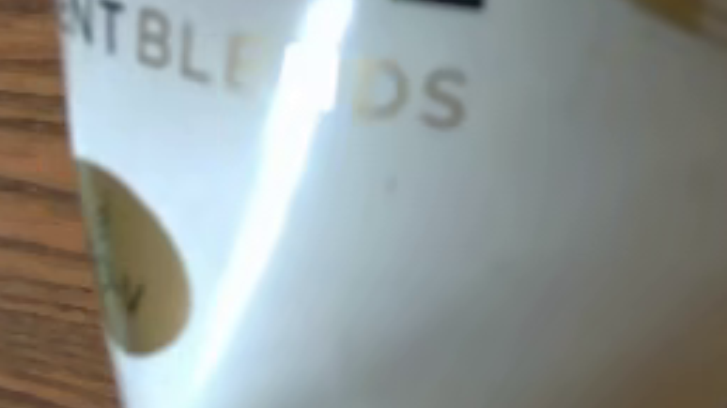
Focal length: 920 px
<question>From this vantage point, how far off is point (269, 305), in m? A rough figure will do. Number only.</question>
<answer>0.05</answer>
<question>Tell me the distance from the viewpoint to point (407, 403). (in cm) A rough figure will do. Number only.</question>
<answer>5</answer>
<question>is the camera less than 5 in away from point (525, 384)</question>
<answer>yep</answer>
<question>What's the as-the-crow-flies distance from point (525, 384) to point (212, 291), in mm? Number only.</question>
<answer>19</answer>
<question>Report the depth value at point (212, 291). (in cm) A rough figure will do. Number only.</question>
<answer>5</answer>
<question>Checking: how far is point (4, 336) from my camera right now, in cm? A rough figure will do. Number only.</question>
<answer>14</answer>
